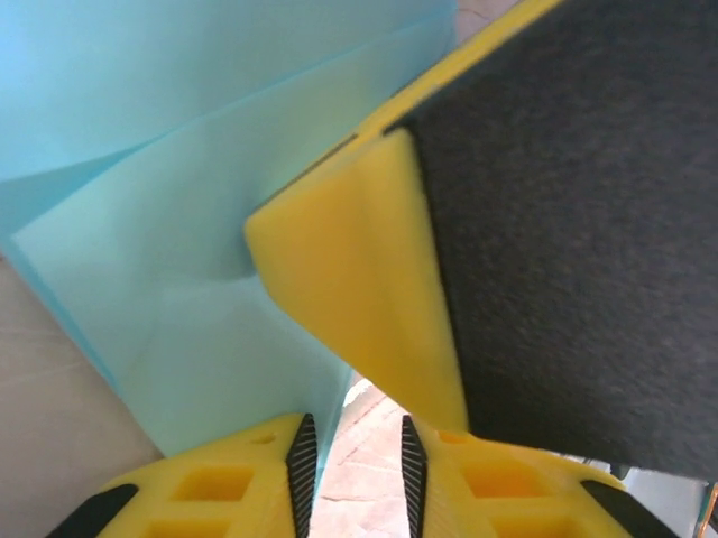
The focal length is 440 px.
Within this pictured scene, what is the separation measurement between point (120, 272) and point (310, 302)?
0.028 m

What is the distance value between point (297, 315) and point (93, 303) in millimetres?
29

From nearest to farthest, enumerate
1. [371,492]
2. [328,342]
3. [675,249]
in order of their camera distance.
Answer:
[675,249] < [328,342] < [371,492]

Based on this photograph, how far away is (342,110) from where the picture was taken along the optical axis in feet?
0.270

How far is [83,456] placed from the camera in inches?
2.54

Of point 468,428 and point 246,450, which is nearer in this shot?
point 468,428

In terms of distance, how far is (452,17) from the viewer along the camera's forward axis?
9.7 cm

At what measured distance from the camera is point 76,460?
64 mm

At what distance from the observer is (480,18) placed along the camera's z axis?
0.103 metres

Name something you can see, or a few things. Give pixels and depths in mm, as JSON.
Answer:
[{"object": "sheet", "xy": [168, 280], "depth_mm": 68}]

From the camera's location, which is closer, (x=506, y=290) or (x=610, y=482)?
(x=506, y=290)

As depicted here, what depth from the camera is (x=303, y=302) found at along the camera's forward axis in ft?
0.204

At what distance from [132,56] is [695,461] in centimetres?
7.9

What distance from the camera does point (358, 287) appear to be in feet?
0.163

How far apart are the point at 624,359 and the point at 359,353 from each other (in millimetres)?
29

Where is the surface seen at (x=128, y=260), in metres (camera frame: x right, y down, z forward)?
(-0.032, -0.001, 0.063)

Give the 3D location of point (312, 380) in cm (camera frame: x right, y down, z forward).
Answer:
(-0.8, 2.3, 9.2)

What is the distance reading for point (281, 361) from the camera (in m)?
0.085
